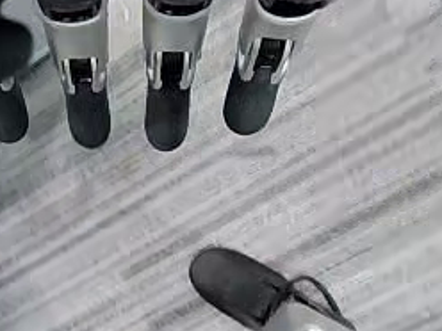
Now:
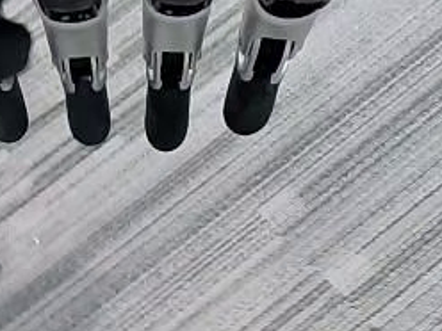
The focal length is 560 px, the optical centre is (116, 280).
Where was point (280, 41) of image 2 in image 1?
on the gripper
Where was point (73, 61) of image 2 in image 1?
on the gripper
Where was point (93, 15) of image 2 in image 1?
on the gripper
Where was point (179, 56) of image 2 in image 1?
on the gripper
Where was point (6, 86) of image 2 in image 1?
on the gripper
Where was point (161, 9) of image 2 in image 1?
on the gripper
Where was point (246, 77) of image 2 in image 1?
on the gripper
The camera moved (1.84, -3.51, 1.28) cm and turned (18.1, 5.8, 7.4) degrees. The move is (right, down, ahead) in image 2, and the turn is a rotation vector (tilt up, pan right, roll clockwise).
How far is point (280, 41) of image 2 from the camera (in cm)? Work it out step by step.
In image 1: it moves with the camera, so can't triangulate
Depth by eye: about 13.9 cm
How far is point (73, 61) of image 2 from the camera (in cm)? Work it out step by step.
In image 1: it moves with the camera, so can't triangulate
Depth by eye: about 15.4 cm
